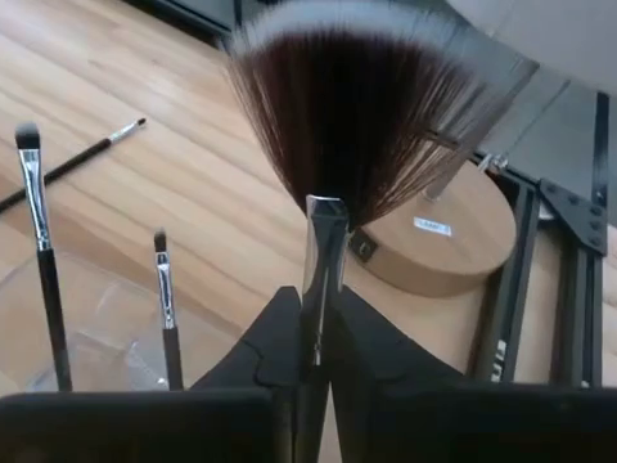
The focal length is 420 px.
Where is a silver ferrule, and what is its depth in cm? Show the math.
Location: (328, 216)
Edge pixels: (322, 345), (328, 199)
Span in the image = sqrt((328 - 322)^2 + (345 - 199)^2) = 146 px
True span ≈ 3.2 cm
Distance from the camera = focal length * true span / span in the image = 420 * 3.2 / 146 = 9.2 cm
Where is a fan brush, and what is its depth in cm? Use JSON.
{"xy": [356, 84], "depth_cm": 8.5}
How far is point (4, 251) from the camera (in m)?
0.26
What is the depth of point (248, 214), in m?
0.31
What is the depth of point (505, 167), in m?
0.38
